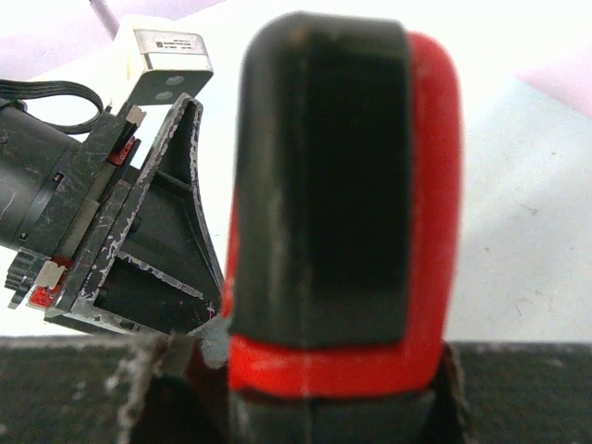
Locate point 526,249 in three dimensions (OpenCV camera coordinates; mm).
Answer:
(214, 25, 358)

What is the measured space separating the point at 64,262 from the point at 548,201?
1.371 ft

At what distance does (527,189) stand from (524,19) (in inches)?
8.78

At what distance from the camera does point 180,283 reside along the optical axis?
16.6 centimetres

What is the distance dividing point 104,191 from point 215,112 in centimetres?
31.0

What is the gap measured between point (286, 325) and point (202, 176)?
388mm

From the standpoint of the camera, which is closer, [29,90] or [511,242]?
[29,90]

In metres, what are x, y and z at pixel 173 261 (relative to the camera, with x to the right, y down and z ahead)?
(-0.051, 0.017, 0.170)

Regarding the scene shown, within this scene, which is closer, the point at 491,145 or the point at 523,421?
the point at 523,421

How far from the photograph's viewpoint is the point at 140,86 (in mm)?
214

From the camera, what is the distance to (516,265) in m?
0.349

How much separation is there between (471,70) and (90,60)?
1.636 feet

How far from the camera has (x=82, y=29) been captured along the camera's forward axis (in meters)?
0.565

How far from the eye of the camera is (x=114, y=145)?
0.571 ft

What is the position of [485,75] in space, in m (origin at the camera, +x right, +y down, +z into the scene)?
(0.245, -0.190, 0.502)

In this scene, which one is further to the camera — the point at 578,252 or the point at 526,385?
the point at 578,252

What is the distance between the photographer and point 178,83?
0.736 ft

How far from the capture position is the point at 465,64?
516mm

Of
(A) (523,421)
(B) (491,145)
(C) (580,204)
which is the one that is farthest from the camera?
(B) (491,145)

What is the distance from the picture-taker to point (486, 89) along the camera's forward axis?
0.488 metres

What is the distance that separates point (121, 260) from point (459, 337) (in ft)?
0.877

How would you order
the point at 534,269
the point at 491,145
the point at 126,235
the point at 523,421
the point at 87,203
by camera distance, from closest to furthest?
1. the point at 523,421
2. the point at 126,235
3. the point at 87,203
4. the point at 534,269
5. the point at 491,145

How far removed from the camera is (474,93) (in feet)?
1.582
